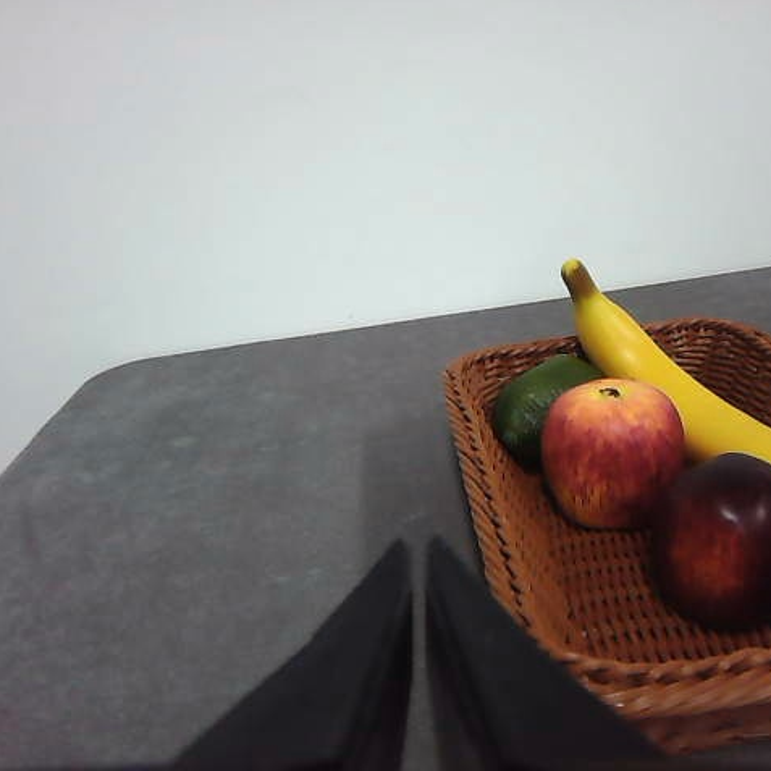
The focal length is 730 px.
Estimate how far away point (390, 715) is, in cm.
9.6
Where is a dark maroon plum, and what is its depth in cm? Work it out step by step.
Pixel: (733, 537)
Endpoints: (698, 621), (768, 464)
Span in pixels = √((768 − 698)² + (621 − 464)²) = 172 px
Actual span ≈ 6.8 cm
Distance = focal length × actual span / span in pixels = 730 × 6.8 / 172 = 28.9 cm
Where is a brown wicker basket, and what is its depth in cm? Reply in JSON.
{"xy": [648, 634], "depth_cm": 30.3}
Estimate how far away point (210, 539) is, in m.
0.43
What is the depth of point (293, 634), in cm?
34.4
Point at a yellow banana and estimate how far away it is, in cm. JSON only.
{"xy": [684, 391], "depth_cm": 39.8}
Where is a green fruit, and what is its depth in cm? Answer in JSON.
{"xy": [539, 401], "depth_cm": 40.9}
